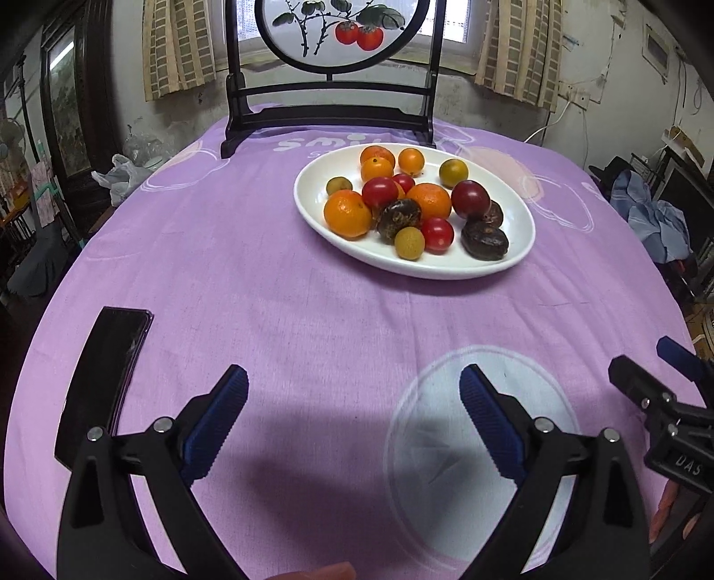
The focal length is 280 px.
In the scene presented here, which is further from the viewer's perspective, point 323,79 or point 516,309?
point 323,79

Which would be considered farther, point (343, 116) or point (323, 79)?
point (323, 79)

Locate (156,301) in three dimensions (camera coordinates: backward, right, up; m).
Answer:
(-0.197, -0.173, -0.006)

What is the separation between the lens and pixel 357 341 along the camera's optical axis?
0.18 m

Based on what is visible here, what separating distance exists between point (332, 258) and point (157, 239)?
201 mm

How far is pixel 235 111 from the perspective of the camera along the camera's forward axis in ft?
1.24

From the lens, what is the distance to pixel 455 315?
0.20 m

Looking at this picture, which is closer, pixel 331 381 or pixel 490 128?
pixel 331 381

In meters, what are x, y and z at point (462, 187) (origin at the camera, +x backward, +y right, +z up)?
(-0.229, 0.102, 0.100)

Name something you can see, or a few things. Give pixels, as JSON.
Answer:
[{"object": "black flat slab", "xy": [106, 374]}]

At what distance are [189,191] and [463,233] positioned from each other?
33.8cm

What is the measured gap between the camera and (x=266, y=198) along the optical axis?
290 millimetres

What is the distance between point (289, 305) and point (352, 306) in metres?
0.05

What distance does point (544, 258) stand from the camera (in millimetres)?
253

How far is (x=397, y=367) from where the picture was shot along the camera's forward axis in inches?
6.88

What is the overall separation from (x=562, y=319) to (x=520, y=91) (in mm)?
886

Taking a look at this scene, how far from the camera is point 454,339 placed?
0.19 metres

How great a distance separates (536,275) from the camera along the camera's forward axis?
0.771ft
